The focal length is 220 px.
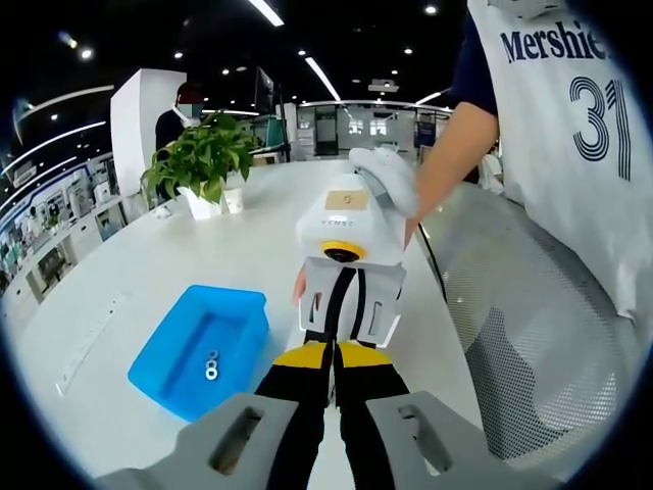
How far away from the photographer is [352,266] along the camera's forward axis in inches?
6.89

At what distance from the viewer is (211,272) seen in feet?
1.198

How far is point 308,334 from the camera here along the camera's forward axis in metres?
0.172

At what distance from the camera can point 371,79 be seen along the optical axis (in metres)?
3.864

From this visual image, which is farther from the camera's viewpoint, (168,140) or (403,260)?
(168,140)

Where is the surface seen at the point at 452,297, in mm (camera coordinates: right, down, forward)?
(186, 77, 287)

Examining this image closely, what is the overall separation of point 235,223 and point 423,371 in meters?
0.572

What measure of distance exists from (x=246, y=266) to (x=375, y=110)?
5749 millimetres

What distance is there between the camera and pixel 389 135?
194.83 inches

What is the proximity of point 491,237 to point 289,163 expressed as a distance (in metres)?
1.619

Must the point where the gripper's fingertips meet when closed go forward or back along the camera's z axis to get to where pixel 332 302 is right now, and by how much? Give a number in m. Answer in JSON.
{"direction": "forward", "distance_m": 0.058}

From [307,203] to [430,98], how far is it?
582.9 cm

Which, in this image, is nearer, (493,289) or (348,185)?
(348,185)

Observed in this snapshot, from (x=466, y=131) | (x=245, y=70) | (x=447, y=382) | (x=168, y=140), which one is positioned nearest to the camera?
(x=447, y=382)

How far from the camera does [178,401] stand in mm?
144

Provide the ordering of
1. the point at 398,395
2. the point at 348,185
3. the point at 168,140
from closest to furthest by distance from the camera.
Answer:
the point at 398,395
the point at 348,185
the point at 168,140

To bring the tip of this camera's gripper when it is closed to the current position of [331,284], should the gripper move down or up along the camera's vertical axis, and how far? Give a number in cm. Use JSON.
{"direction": "up", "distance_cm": 2.8}

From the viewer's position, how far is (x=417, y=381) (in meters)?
0.181

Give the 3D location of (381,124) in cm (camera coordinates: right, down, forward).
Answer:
(130.9, -319.3, 484.5)

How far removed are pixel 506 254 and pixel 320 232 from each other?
265 millimetres

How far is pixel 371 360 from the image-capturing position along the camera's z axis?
8.9 cm

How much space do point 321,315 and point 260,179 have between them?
1.126 metres

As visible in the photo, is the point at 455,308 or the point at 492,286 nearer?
the point at 492,286

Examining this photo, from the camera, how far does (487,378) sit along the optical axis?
0.164m

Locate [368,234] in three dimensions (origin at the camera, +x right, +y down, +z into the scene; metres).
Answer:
(0.021, -0.007, 0.119)

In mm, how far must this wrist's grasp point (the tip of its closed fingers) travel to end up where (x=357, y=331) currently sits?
48

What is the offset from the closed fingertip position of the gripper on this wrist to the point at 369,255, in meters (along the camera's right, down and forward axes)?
(0.021, -0.053, 0.018)
